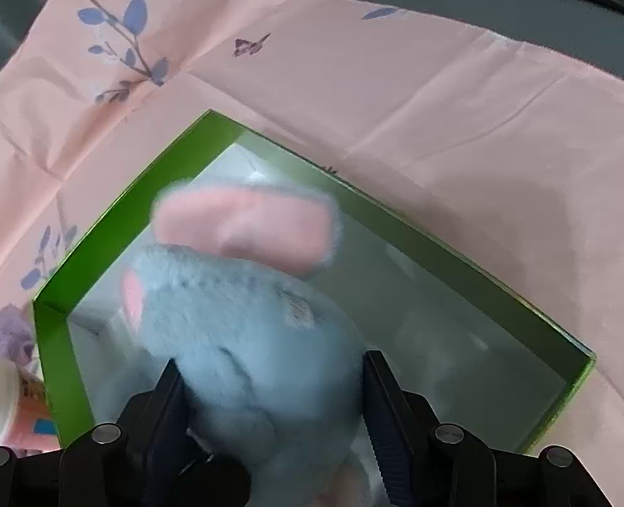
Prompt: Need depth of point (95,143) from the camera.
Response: ~491 mm

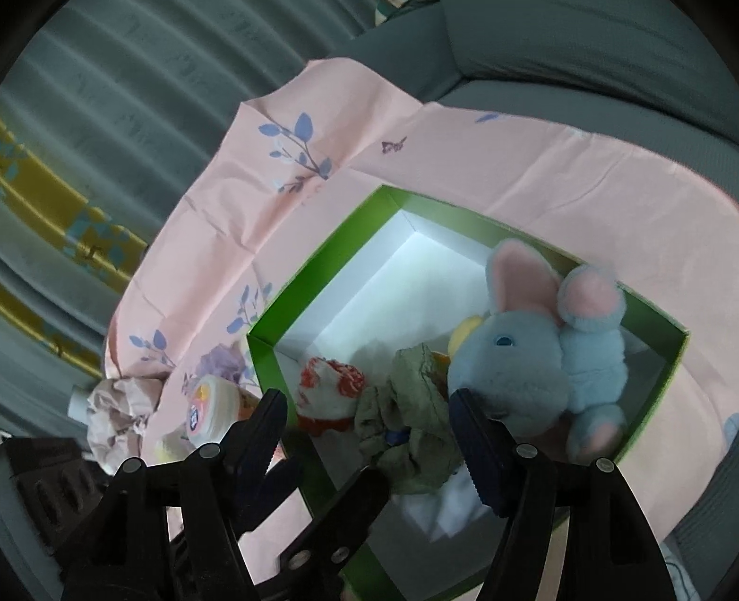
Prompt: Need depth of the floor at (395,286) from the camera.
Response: ~283 mm

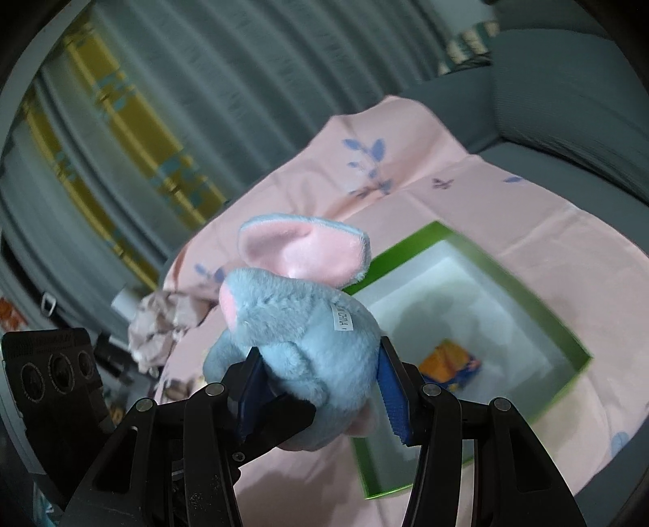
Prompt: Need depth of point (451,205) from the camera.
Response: ~430 mm

